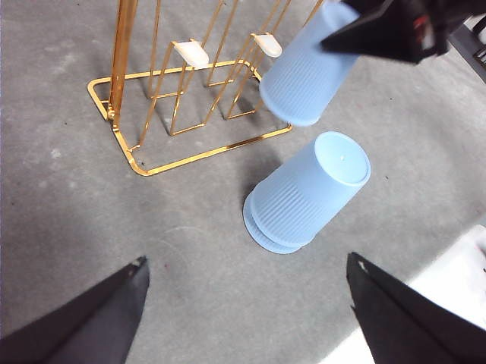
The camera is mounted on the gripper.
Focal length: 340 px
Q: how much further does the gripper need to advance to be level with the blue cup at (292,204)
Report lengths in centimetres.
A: 18.1 cm more.
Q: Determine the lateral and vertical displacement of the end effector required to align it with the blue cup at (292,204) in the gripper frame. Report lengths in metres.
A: Move the gripper 0.039 m to the right and 0.057 m down.
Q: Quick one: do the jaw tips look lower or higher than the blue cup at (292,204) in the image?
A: The jaw tips are lower in the image.
